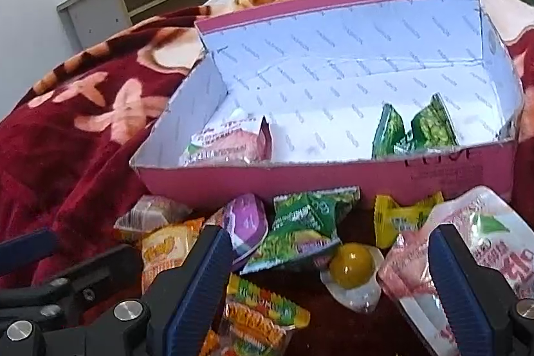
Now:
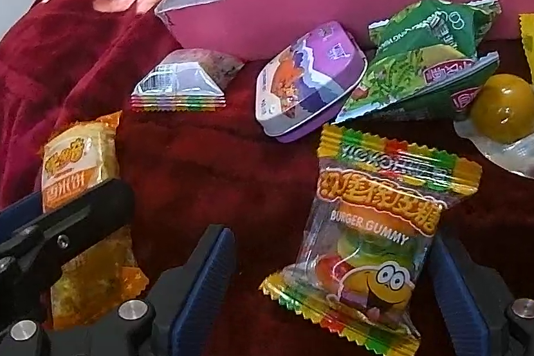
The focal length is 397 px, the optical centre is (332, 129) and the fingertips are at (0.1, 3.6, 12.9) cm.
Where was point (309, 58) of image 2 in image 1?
[232, 223]
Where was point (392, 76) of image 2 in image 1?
[277, 247]
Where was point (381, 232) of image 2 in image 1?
[252, 342]
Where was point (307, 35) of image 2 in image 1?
[234, 200]
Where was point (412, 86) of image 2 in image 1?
[288, 254]
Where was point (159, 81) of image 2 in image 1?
[133, 221]
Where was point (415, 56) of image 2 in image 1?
[290, 236]
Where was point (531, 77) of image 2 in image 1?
[375, 243]
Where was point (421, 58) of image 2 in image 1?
[294, 238]
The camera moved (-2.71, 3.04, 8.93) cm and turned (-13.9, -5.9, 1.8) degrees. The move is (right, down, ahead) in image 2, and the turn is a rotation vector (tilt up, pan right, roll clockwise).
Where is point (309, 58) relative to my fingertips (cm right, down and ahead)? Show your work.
Match in image 1: (232, 223)
Lens distortion: too large to triangulate
Estimated depth ≈ 16.0 cm
Right of the camera = (x − centre x) × depth / focal length = (309 − 332) × 16.0 / 397 = -0.9 cm
Down from the camera = (y − centre y) × depth / focal length = (58 − 129) × 16.0 / 397 = -2.9 cm
Offset = (right, down, depth) − fingertips = (-0.9, -2.9, 16.0) − (0.1, 3.6, 12.9) = (-1.0, -6.5, 3.1) cm
If I closed now, would that point be between the fingertips? no
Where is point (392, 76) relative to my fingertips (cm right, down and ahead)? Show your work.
Match in image 1: (277, 247)
Lens distortion: too large to triangulate
Estimated depth ≈ 12.9 cm
Right of the camera = (x − centre x) × depth / focal length = (392 − 332) × 12.9 / 397 = 1.9 cm
Down from the camera = (y − centre y) × depth / focal length = (76 − 129) × 12.9 / 397 = -1.7 cm
Offset = (right, down, depth) − fingertips = (1.9, -1.7, 12.9) − (0.1, 3.6, 12.9) = (1.8, -5.3, 0.0) cm
If I closed now, would that point be between the fingertips? no
